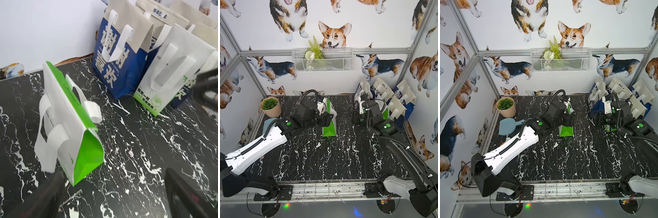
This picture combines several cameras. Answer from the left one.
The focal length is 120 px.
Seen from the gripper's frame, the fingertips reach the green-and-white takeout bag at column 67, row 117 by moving 6.1 cm left, 0.6 cm up and 7.1 cm forward.
